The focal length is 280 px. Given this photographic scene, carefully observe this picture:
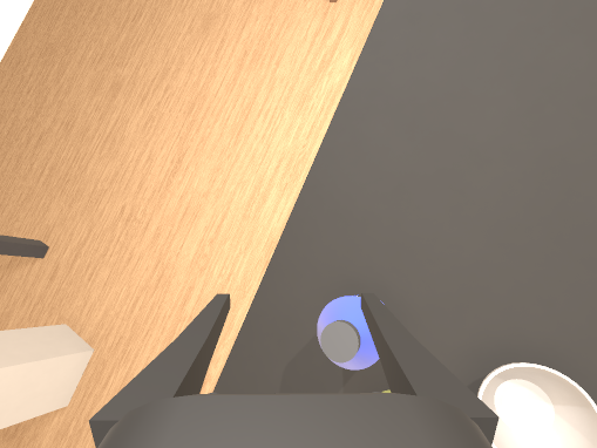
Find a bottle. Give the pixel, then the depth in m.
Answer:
[346,334], 0.215 m

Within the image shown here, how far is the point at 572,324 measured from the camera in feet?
1.009

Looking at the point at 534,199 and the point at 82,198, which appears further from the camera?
the point at 82,198

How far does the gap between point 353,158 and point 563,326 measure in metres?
0.328

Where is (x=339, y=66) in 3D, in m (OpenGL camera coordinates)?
(0.219, 0.841, -1.479)

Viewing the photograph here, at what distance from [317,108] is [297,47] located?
0.444 metres

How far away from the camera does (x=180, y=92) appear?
1.857 meters

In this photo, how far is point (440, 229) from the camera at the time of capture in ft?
1.226

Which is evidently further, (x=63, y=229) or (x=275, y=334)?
(x=63, y=229)

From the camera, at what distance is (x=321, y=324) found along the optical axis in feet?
0.863

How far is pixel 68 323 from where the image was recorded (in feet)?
5.683

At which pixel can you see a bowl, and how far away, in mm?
(540, 409), 298 mm

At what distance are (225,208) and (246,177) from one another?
204mm

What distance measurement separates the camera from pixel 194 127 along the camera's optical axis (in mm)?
1741

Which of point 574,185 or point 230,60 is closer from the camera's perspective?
point 574,185

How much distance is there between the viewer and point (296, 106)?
1.517 m

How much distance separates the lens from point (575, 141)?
0.344 metres

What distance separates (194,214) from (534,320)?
1.548 meters

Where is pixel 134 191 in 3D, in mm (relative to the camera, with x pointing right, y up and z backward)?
(-1061, 208, -1794)
